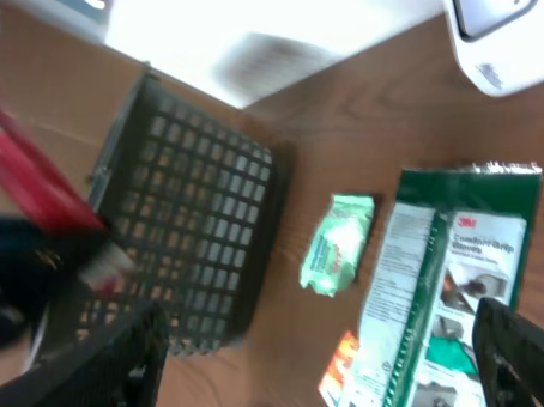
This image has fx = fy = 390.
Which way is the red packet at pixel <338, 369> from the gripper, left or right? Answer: right
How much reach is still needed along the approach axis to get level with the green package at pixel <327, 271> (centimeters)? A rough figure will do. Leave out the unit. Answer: 31
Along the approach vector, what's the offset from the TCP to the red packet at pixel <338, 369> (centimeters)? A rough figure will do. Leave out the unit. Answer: 21
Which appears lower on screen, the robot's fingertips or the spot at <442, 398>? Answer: the spot at <442, 398>
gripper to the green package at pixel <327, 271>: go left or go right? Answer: right
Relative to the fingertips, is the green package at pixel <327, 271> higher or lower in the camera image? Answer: higher
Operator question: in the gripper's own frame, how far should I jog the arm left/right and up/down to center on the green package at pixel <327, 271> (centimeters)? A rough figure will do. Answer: right: 1; down: 21
